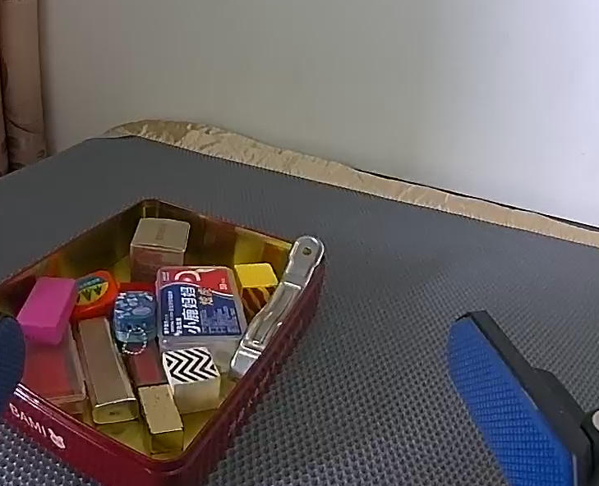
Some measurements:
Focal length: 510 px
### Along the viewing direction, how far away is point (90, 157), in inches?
26.0 inches

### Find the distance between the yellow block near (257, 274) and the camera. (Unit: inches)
17.1 inches

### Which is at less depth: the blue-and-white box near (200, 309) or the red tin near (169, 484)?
the red tin

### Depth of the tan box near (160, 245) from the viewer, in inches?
16.9 inches

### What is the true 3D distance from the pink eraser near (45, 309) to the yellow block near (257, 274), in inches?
7.0 inches

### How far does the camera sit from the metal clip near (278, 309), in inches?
14.7 inches

